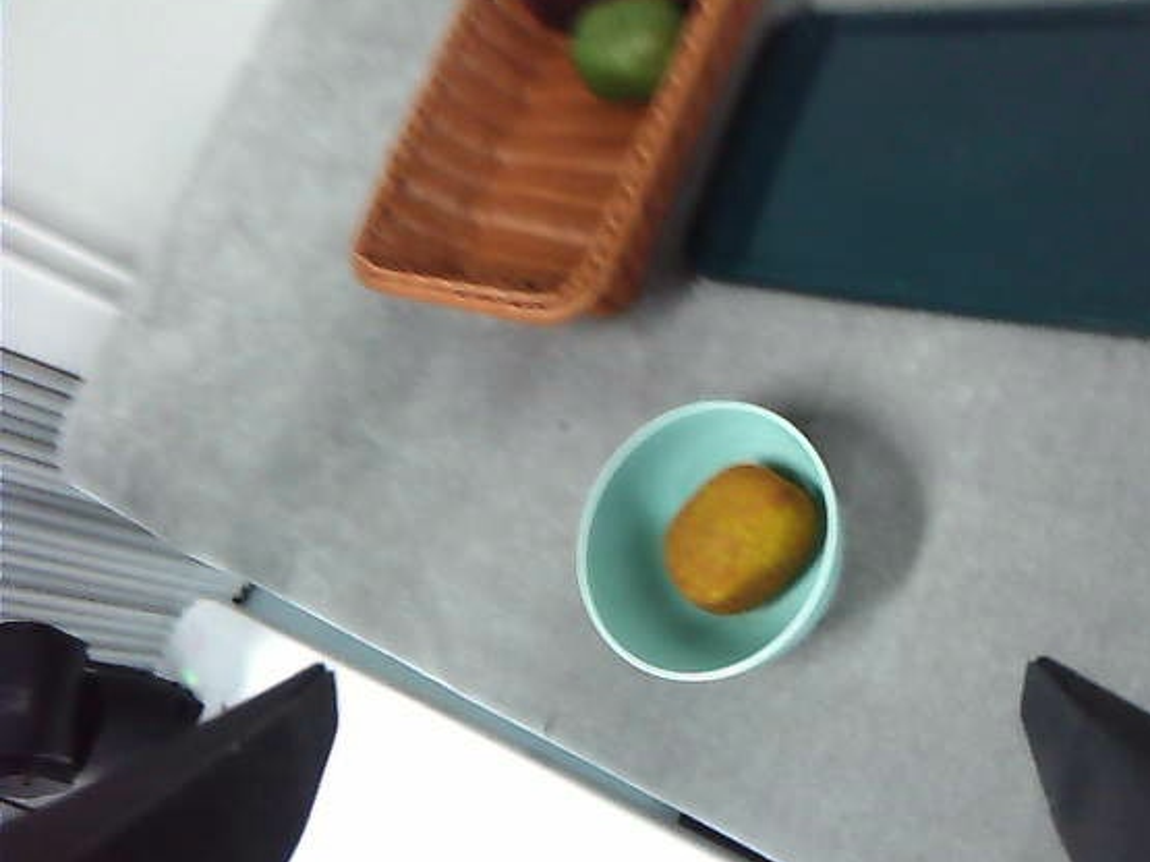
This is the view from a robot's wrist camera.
Against the dark green tray @ (1070, 166), is the mint-green bowl @ (666, 635) positioned right or left in this shot?
a) right
b) left
=> b
Quick one: in the image, is the dark green tray @ (1070, 166) down or up from the mint-green bowl @ (666, 635)?
a) up
b) down
=> a
For the fruit @ (742, 535) to end up at the dark green tray @ (1070, 166), does it shift right or left?
a) right
b) left
=> a
Is the fruit @ (742, 535) wider than a width of 4 cm?
a) Yes
b) No
=> a
Should the fruit @ (742, 535) go down or up in the frame in order to reach the dark green tray @ (1070, 166)?
a) down
b) up
=> b
